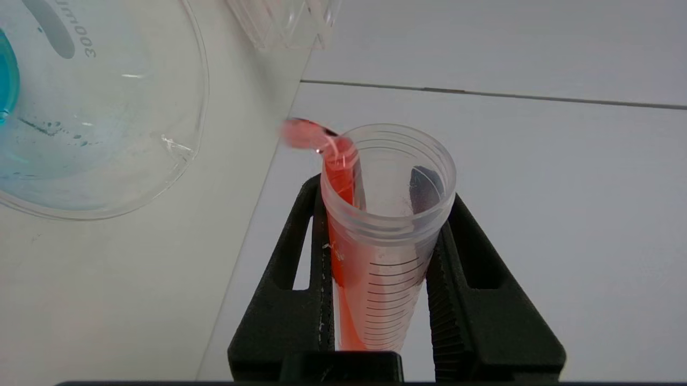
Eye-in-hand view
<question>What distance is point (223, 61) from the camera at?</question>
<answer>approximately 0.292 m</answer>
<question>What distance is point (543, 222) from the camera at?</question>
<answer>approximately 0.314 m</answer>
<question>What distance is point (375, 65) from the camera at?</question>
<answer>approximately 0.420 m</answer>
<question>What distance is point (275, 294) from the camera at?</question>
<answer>approximately 0.079 m</answer>
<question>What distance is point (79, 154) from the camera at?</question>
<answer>approximately 0.190 m</answer>
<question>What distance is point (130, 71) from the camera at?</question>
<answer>approximately 0.212 m</answer>
